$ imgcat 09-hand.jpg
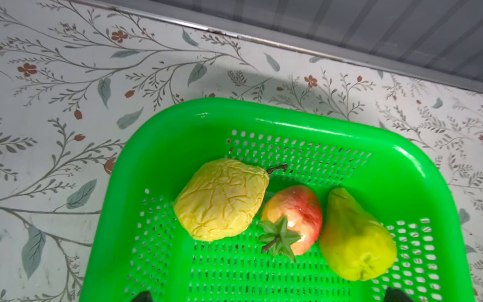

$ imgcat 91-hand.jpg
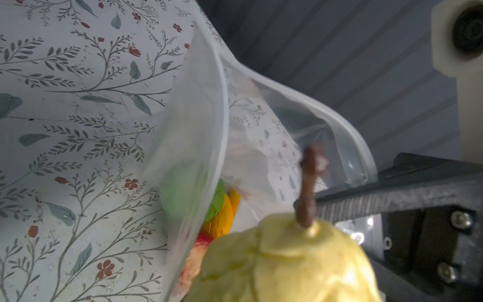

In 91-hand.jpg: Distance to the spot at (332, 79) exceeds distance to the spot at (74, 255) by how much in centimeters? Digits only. 26.0
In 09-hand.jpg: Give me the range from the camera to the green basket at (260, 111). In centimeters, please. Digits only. 18.6
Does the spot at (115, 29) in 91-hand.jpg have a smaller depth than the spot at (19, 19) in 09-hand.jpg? No.
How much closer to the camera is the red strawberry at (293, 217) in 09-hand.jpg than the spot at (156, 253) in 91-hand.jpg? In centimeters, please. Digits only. 7.5
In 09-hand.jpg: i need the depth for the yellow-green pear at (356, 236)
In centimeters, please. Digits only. 19.2
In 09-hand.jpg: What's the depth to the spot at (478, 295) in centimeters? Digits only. 25.2
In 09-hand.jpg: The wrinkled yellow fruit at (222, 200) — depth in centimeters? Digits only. 18.8
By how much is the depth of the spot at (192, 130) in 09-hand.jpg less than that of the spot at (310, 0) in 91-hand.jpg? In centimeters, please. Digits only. 29.2
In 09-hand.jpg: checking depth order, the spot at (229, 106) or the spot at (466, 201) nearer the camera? spot at (229, 106)
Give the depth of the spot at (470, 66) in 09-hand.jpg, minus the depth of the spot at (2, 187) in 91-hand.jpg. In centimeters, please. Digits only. 14.3
